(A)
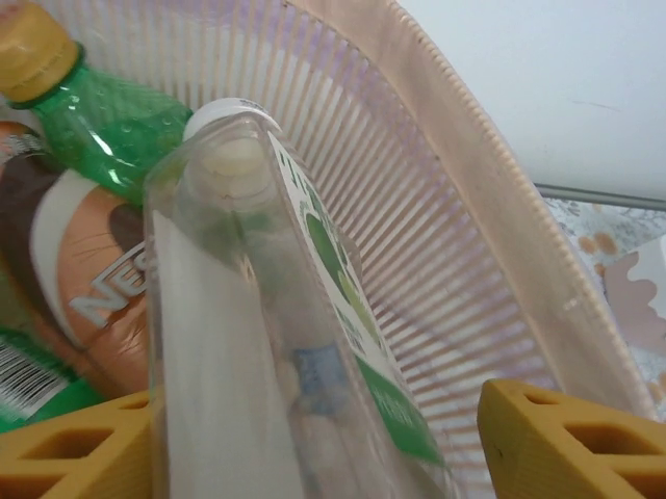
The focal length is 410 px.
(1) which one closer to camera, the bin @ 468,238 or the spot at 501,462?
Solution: The spot at 501,462.
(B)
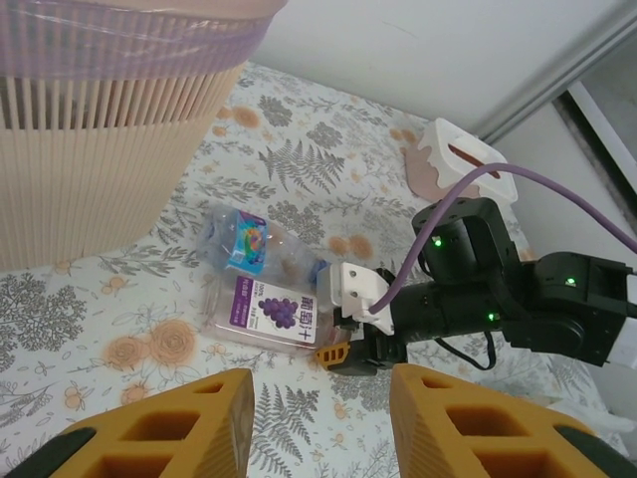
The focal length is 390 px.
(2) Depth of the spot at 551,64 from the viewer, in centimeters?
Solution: 86.0 cm.
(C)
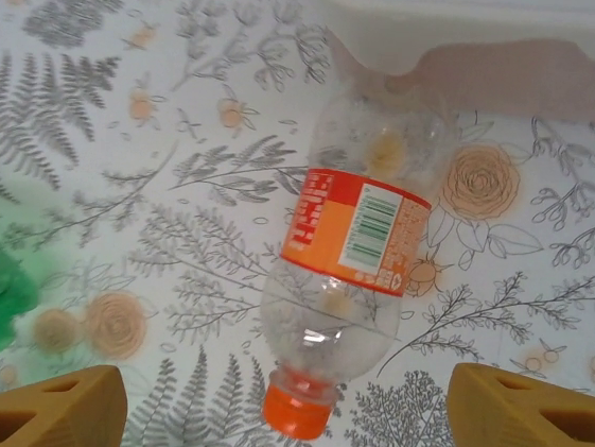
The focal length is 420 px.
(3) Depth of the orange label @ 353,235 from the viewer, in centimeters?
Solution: 16.3 cm.
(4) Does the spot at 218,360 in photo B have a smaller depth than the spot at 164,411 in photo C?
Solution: No.
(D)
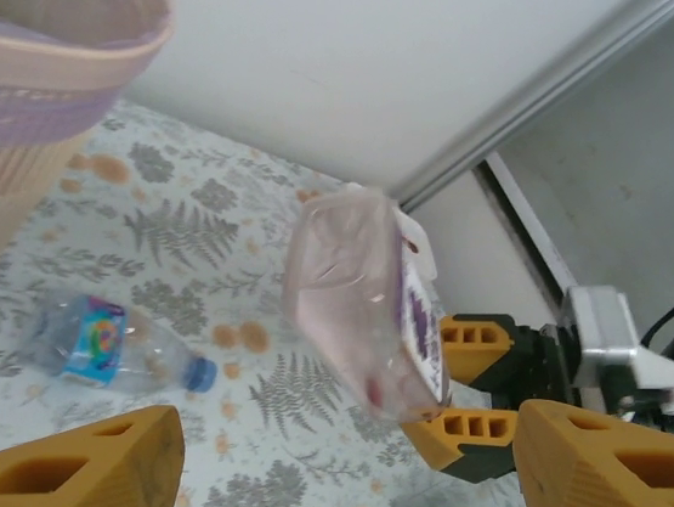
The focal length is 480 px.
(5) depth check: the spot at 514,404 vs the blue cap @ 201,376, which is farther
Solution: The blue cap @ 201,376.
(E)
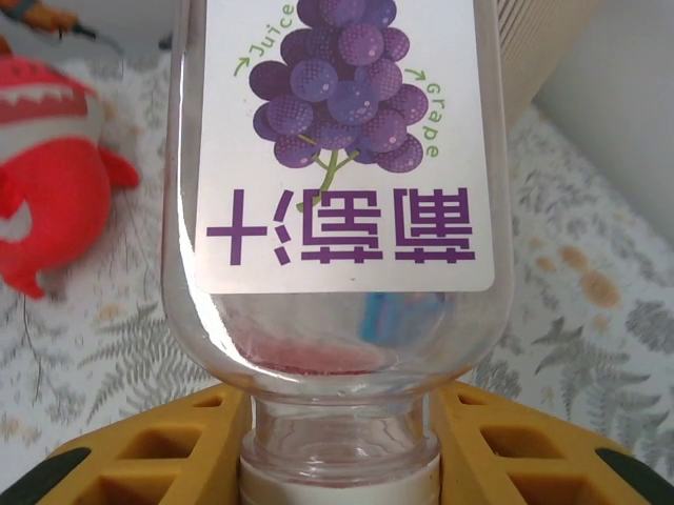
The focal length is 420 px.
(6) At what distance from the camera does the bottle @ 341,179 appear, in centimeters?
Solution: 7.3 cm.
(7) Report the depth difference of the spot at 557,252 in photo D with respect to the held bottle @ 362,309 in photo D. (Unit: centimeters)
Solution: 72.0 cm.
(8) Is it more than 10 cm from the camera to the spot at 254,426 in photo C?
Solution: Yes.
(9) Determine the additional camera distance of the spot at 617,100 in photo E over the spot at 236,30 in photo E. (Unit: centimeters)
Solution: 45.4 cm.
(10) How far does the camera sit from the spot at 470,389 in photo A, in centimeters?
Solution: 15.0 cm.
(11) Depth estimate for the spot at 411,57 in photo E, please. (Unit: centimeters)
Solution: 7.7 cm.
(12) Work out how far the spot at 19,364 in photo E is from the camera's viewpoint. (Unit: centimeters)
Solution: 30.3 cm.
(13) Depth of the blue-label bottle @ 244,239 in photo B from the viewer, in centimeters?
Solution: 40.5 cm.
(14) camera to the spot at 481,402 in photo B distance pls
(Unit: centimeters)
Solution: 7.1 cm.
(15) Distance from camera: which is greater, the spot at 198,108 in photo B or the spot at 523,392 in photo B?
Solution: The spot at 523,392 in photo B.
